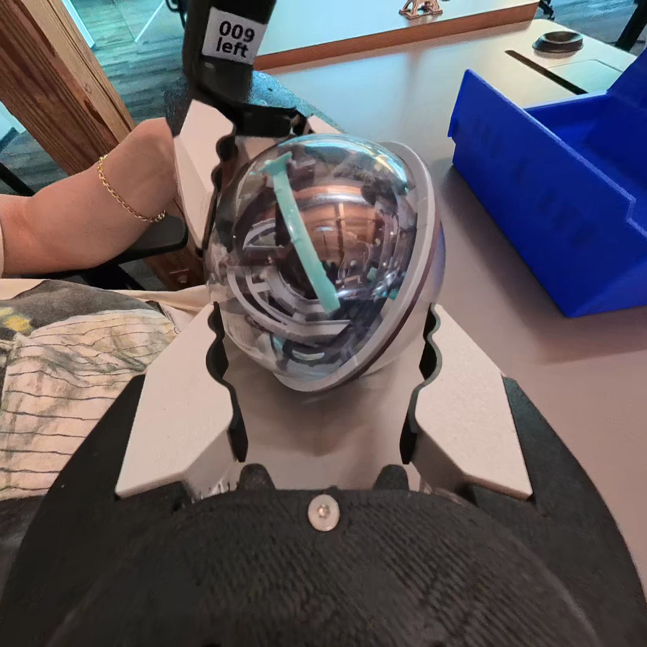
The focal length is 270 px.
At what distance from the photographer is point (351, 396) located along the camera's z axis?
0.222 meters

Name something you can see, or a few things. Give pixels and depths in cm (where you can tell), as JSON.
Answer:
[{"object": "blue bin", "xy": [560, 210], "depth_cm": 22.1}, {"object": "similar label", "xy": [234, 38], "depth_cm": 18.1}, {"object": "gold chain bracelet", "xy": [124, 204]}, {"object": "grey worktop", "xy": [507, 350], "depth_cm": 23.2}]

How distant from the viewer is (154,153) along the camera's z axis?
267 millimetres

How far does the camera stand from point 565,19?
2690 mm

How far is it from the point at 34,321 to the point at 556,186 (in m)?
0.428

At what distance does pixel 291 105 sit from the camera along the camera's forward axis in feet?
0.646

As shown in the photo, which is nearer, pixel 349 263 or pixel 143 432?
pixel 143 432

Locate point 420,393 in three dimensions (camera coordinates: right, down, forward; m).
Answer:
(0.028, 0.020, 0.079)

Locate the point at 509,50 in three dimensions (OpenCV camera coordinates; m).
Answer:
(0.393, -0.577, 0.574)

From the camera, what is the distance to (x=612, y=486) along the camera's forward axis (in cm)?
17.7

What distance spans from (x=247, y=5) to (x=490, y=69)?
0.609 m

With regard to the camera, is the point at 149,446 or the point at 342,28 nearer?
the point at 149,446

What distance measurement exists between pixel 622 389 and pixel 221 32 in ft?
1.243

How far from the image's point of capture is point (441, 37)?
650 mm

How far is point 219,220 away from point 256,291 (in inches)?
1.71

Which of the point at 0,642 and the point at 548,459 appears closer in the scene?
the point at 0,642

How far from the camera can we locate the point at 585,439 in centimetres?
19.2

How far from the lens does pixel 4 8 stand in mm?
490
